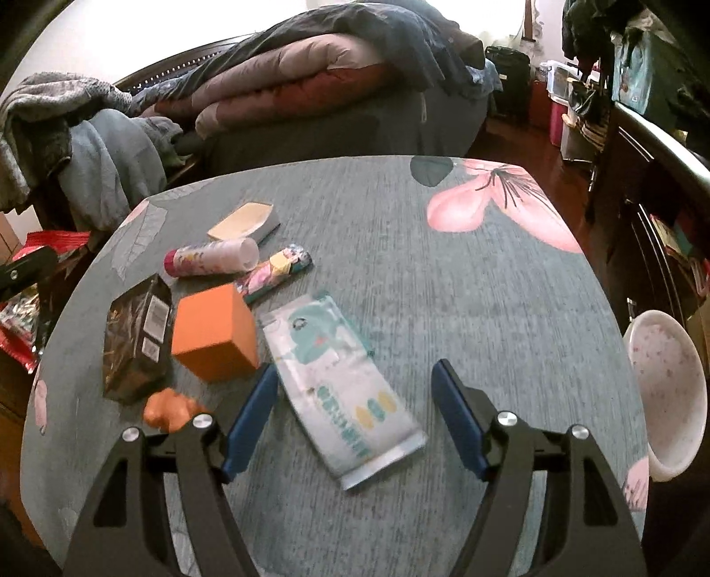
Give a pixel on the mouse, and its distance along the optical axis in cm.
I don't see any mouse in this image.

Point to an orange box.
(215, 340)

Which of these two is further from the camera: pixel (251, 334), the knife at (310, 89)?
I can't find the knife in this picture.

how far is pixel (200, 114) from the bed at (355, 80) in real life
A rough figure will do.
Looks like 50cm.

